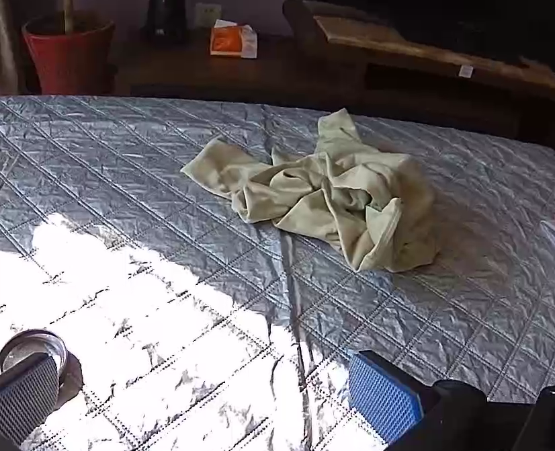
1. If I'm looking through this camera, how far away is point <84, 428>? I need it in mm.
Roughly 364 millimetres.
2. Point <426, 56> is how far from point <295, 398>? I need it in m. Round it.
Roughly 1.10 metres.
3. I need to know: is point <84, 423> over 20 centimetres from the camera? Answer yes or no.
Yes.
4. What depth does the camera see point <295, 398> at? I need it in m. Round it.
Roughly 0.43 metres.
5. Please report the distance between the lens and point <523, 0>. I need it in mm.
Roughly 1318 millimetres.
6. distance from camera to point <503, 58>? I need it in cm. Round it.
Roughly 141 centimetres.
